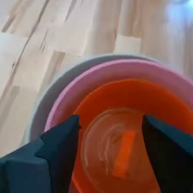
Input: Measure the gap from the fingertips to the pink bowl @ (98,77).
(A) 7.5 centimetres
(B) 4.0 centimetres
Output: (A)
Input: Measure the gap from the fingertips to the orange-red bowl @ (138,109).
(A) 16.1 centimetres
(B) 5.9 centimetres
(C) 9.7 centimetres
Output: (C)
